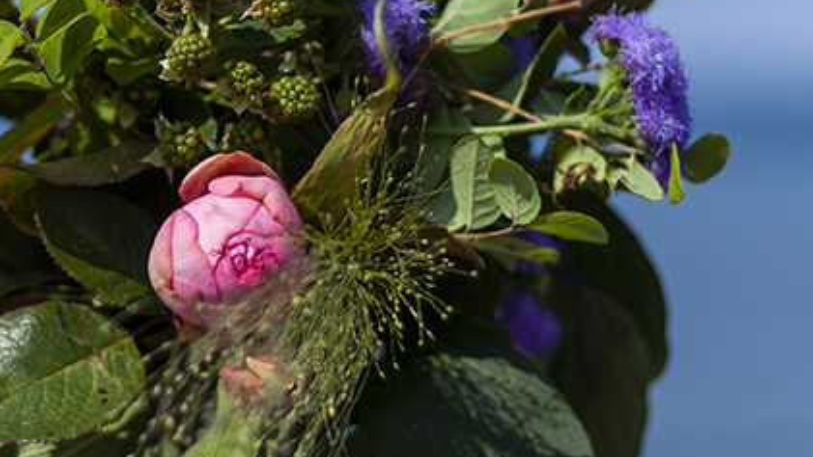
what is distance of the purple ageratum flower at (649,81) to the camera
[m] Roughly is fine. Its depth is about 0.48 m.
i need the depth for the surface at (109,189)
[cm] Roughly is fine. I'd say 53 cm.
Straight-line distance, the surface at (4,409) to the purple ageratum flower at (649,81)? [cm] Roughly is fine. Best guess: 19 cm.
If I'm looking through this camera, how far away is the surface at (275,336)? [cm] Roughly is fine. Estimated at 45 cm.
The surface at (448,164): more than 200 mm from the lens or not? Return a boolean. True
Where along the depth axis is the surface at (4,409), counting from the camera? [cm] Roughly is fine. I'd estimate 46 cm.
